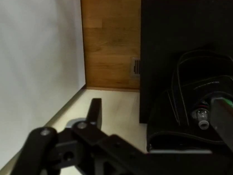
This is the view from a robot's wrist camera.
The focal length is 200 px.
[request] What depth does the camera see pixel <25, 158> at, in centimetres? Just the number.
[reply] 8.9
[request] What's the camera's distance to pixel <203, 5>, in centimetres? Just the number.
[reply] 72.1
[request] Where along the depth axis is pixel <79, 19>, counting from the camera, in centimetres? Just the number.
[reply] 124.1
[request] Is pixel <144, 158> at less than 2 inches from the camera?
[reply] no
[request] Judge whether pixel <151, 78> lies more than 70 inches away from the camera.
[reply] no
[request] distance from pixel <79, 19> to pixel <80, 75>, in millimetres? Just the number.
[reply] 349
